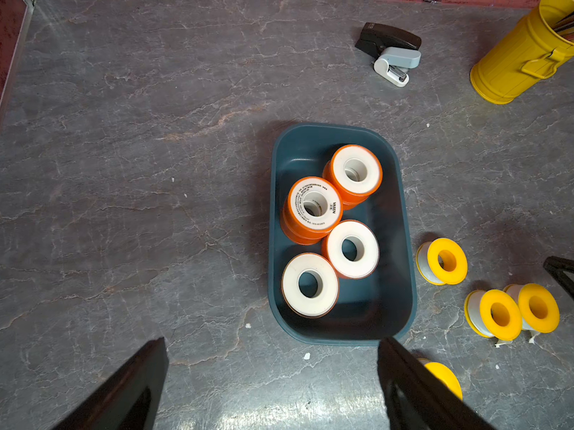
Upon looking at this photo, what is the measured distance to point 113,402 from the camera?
0.06 meters

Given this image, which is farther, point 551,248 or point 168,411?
point 551,248

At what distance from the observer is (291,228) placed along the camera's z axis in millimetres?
307

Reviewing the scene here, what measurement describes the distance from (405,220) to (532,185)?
0.31 m

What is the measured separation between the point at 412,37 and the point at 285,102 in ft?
0.79

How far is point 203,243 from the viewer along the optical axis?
31.5 cm

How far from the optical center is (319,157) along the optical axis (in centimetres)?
37.0

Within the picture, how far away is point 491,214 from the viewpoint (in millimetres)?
405

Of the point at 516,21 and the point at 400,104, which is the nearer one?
the point at 400,104

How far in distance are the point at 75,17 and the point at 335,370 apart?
2.112 ft

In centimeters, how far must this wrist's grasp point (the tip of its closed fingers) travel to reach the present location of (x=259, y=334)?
22.2

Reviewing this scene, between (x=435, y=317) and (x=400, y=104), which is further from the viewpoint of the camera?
(x=400, y=104)

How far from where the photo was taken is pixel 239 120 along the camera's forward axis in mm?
376

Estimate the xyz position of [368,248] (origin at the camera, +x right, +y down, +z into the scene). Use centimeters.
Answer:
(10.3, 4.0, 32.1)

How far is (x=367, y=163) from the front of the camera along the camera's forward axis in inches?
12.91

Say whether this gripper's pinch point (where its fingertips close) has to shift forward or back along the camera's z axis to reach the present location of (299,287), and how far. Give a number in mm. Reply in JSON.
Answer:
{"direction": "forward", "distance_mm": 222}

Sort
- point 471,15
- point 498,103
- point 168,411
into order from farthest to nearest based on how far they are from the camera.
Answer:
point 471,15 → point 498,103 → point 168,411

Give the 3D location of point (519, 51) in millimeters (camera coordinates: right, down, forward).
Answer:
(363, -242, 404)

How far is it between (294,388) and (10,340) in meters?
0.33

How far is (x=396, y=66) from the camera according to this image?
0.43 m

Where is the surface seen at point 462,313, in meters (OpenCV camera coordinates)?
(0.240, 0.126, 0.351)

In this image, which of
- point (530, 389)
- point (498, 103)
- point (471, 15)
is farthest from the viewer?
point (471, 15)

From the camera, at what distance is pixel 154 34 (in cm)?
39.4

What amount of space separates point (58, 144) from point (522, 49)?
0.71m

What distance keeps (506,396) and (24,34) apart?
2.793ft

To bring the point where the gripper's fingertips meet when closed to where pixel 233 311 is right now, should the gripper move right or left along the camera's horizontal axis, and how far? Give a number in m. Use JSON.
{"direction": "left", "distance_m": 0.061}

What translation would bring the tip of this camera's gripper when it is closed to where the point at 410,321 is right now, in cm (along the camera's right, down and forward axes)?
(13.6, 5.5, 17.0)
